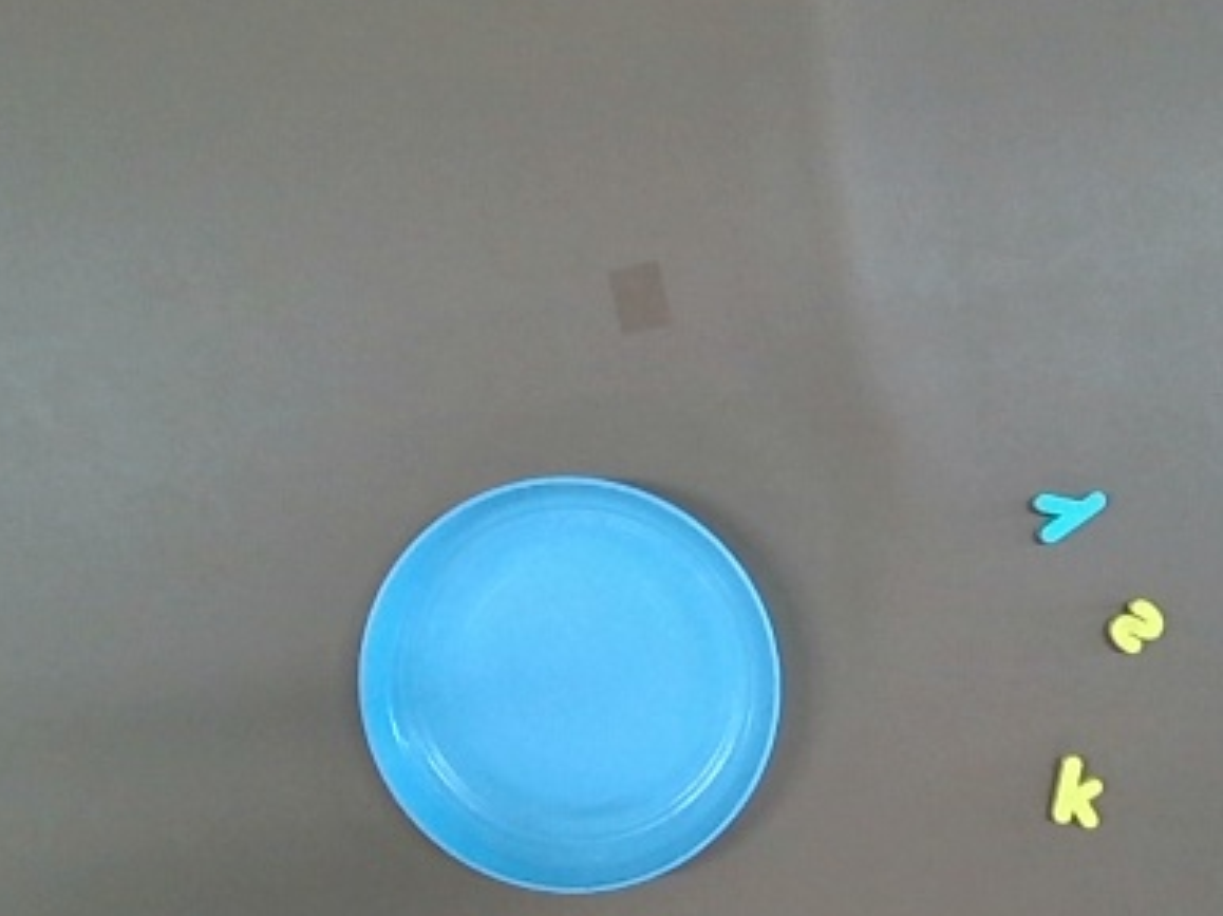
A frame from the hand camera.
Q: Give your best guess for how wide the blue plate located at (571, 651) is. Round it.
A: about 20 cm
Q: Camera-to-blue plate located at (571, 651) range? Round it.
A: about 59 cm
